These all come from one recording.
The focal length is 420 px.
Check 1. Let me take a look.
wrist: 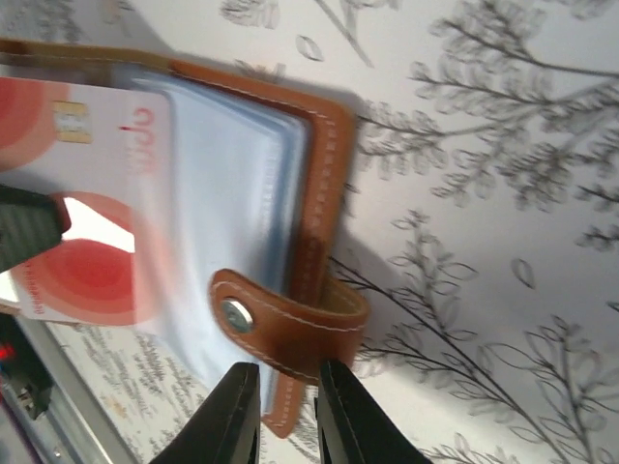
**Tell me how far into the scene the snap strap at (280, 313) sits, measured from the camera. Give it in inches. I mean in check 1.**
About 3.6 inches.

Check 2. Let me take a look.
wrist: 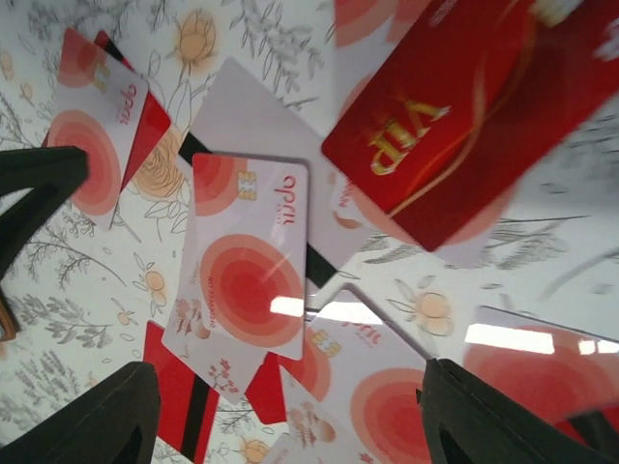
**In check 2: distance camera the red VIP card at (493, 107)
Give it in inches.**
About 4.9 inches.

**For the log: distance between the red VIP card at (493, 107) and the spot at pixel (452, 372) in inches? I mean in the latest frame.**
About 3.1 inches.

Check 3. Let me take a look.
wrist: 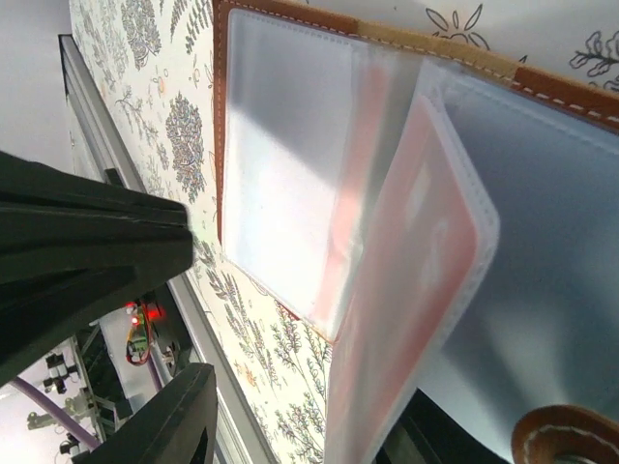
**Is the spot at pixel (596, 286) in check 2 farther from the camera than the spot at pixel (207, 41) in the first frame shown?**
Yes.

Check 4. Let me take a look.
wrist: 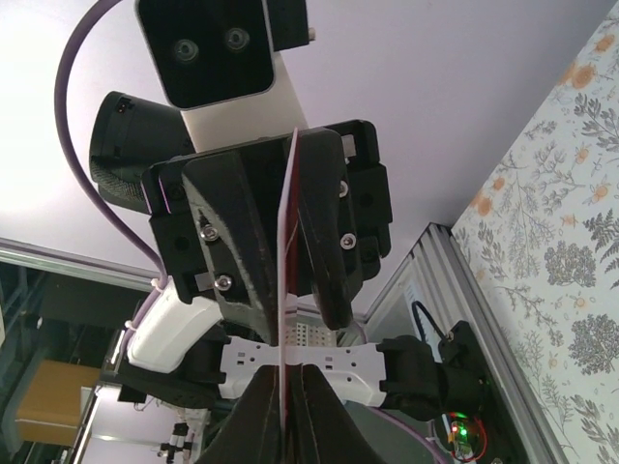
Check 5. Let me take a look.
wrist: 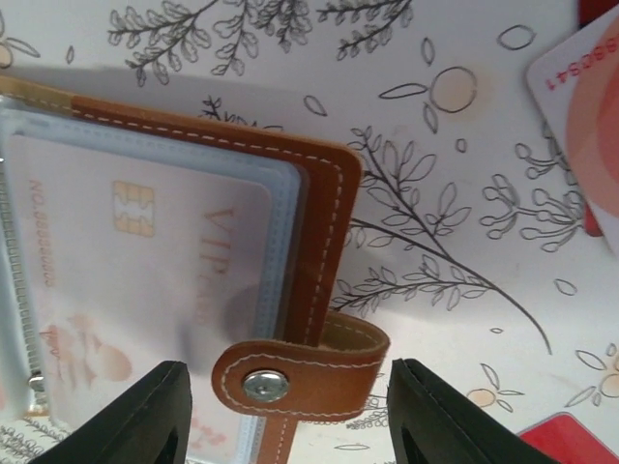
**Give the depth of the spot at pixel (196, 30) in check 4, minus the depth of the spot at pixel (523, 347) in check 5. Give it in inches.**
0.8 inches.

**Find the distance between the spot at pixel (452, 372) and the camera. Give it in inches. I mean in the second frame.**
About 3.3 inches.

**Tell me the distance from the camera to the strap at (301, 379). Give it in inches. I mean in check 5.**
About 3.3 inches.

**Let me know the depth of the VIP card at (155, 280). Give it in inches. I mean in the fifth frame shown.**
About 3.5 inches.

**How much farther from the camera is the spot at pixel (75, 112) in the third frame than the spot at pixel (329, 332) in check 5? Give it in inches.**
15.1 inches.

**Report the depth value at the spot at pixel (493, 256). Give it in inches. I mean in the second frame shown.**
About 5.4 inches.

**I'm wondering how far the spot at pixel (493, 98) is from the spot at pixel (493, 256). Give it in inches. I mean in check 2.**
About 1.9 inches.

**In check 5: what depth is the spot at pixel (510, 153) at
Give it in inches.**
About 3.6 inches.

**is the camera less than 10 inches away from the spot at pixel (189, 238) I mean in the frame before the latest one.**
Yes.

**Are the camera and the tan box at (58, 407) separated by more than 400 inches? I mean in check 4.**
No.

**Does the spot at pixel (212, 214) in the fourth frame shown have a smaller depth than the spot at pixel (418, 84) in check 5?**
No.

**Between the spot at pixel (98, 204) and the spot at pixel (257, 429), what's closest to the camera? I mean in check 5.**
The spot at pixel (98, 204).

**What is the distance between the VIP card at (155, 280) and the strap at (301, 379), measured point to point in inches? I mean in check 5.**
About 1.5 inches.

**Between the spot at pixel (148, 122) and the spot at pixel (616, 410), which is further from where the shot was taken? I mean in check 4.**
The spot at pixel (616, 410).

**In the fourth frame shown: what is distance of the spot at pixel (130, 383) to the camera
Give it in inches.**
About 16.8 inches.

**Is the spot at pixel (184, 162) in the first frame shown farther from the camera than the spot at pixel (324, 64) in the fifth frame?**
Yes.

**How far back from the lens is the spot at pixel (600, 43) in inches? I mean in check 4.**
About 20.2 inches.

